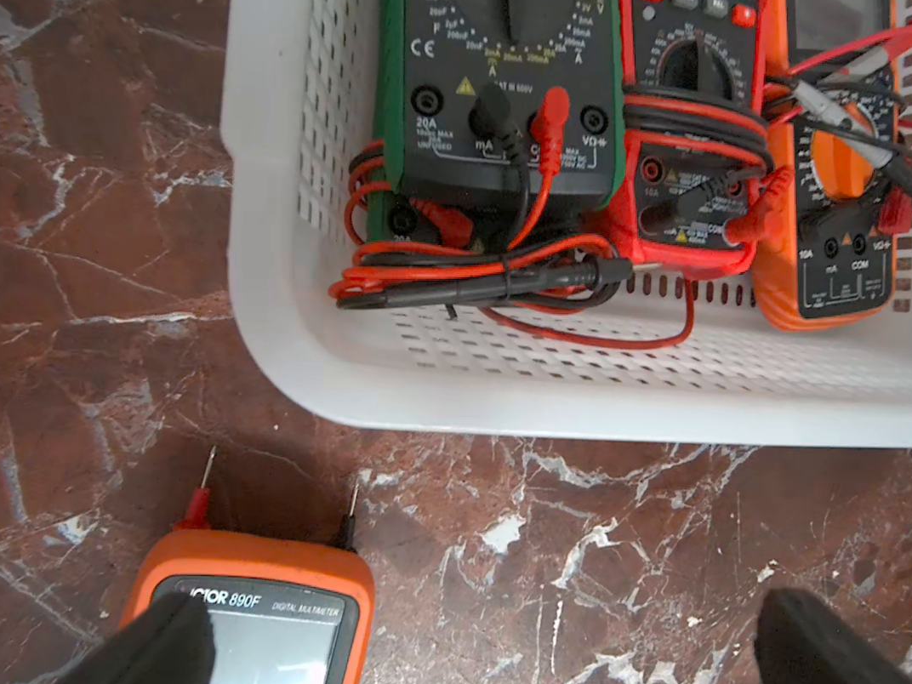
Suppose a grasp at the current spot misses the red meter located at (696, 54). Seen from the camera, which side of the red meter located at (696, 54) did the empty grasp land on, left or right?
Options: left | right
left
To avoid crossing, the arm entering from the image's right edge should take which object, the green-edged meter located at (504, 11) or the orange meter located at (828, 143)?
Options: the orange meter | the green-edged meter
the orange meter
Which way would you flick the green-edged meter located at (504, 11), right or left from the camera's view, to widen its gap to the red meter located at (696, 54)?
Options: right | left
left
